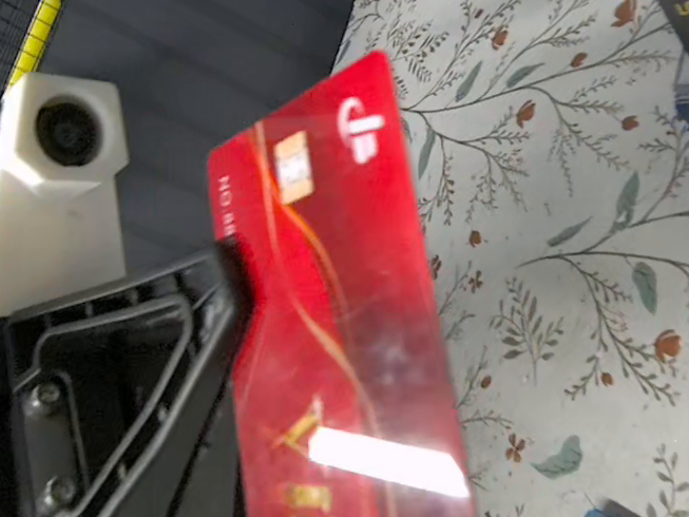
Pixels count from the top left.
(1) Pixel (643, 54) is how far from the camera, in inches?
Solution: About 14 inches.
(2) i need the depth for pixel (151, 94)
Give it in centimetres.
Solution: About 69 centimetres.
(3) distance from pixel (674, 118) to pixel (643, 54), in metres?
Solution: About 0.04 metres.
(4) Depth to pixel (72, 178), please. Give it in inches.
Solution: About 8 inches.
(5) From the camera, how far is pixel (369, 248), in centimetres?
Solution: About 11 centimetres.
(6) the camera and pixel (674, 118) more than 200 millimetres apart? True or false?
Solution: True.
